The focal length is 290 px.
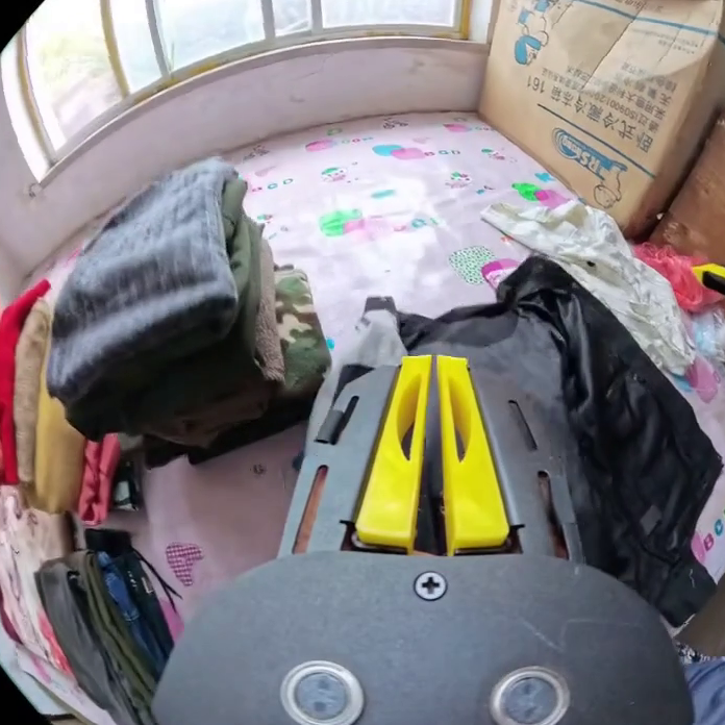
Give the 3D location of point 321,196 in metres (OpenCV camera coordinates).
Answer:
(-0.154, -0.542, 0.888)

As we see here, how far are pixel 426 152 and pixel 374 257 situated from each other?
67.4 cm

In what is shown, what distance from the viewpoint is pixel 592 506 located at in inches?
14.32

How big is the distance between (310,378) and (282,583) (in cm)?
38.1

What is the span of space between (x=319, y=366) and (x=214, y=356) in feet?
0.534

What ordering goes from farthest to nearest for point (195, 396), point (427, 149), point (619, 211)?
point (427, 149) → point (619, 211) → point (195, 396)

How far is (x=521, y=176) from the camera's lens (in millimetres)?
880

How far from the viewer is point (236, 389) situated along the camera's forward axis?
33.7cm

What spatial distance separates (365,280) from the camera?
690 millimetres

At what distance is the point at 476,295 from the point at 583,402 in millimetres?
342

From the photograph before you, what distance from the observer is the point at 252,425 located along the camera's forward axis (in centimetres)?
46.1

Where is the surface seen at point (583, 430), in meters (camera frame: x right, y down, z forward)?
(0.383, 0.122, 0.408)

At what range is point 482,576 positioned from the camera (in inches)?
1.74

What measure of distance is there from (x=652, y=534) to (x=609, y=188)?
1.038m

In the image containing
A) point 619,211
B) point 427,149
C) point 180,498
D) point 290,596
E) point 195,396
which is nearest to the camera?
point 290,596

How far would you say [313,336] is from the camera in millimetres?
449

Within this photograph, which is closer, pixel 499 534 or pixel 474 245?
pixel 499 534

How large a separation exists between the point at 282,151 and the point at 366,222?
2.440 feet

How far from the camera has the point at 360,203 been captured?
0.845 metres

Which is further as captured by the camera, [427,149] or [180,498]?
[427,149]

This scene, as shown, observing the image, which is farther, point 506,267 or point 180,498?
point 506,267

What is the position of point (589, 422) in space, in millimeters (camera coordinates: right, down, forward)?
(396, 108, 409)

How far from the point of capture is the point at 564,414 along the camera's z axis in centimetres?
42.6
